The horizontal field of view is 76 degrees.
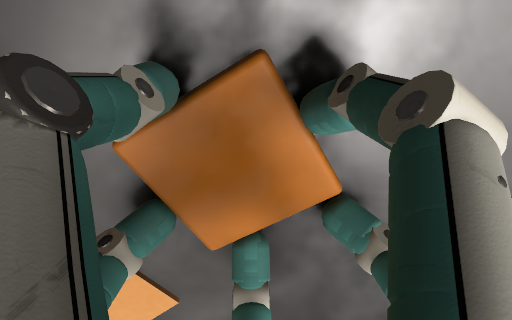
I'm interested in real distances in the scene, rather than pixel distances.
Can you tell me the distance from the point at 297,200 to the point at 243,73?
0.197 ft

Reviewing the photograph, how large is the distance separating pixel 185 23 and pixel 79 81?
5.4 centimetres

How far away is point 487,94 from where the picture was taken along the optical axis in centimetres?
12.8

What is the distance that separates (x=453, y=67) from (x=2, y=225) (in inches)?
5.52

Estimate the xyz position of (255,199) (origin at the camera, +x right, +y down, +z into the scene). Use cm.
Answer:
(0.0, 1.7, 14.0)

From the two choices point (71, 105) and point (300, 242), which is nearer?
point (71, 105)

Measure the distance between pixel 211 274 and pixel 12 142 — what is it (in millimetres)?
147

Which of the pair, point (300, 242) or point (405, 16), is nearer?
point (405, 16)

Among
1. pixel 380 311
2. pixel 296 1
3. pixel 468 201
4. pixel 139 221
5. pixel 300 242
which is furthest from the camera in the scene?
pixel 380 311

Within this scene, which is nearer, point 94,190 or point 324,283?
point 94,190

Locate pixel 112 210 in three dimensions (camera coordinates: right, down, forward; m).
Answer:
(-0.068, 0.024, 0.154)

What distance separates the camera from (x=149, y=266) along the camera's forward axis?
17.5 centimetres

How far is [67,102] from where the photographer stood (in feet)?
0.199

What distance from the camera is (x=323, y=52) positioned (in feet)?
0.387

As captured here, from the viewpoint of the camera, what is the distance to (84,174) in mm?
57

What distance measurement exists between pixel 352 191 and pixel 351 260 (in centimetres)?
4.7

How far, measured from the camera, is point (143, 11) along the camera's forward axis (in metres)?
0.110

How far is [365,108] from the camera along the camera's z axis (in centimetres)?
8.2

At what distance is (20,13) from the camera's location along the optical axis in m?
0.109

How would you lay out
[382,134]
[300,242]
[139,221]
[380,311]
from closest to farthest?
[382,134] < [139,221] < [300,242] < [380,311]

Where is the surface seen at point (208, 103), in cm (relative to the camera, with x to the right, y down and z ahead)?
(-1.7, -2.0, 11.7)

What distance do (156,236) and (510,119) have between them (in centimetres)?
15.5

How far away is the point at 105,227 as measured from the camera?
160 millimetres
